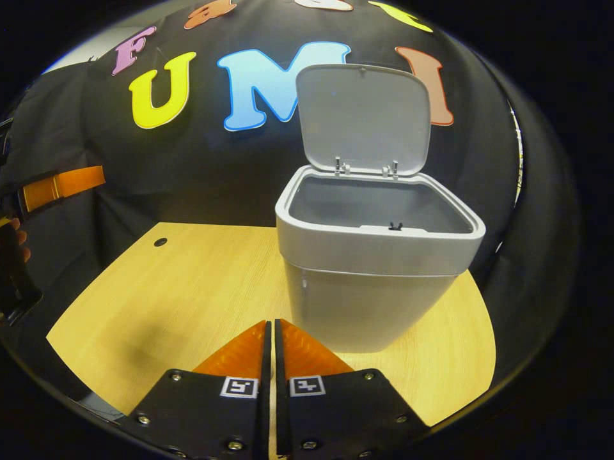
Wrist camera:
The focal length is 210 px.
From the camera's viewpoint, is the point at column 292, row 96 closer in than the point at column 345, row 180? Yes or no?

No

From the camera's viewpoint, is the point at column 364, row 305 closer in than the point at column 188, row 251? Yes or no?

Yes

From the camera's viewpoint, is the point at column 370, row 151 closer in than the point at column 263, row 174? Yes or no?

Yes

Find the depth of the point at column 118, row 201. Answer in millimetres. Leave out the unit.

567

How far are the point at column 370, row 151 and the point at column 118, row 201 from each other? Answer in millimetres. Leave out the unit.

921

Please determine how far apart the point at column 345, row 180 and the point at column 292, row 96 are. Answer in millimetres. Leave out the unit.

288

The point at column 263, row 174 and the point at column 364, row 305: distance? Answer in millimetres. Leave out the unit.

456

